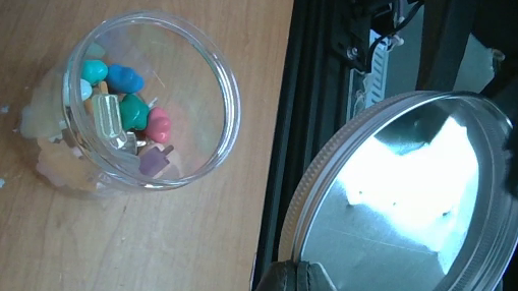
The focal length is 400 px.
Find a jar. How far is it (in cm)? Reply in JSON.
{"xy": [189, 89], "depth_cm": 31.1}
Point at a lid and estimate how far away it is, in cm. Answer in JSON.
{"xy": [404, 209], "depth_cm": 12.0}
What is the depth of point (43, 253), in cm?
22.4
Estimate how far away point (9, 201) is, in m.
0.216
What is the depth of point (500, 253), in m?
0.131
